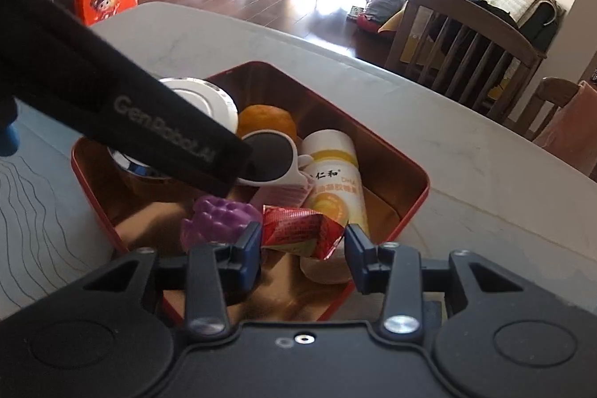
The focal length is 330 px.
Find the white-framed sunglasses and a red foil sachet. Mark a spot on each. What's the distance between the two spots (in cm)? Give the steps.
White-framed sunglasses: at (268, 157), depth ≈ 21.4 cm
Red foil sachet: at (299, 228), depth ≈ 13.9 cm
Difference in the image plane ≈ 3.7 cm
Depth difference = 21.4 - 13.9 = 7.5 cm
Total distance = √(difference in the image plane² + depth difference²) = √(3.7² + 7.5²) = 8.4 cm
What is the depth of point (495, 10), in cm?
136.8
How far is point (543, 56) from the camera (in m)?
1.41
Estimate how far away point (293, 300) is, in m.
0.20
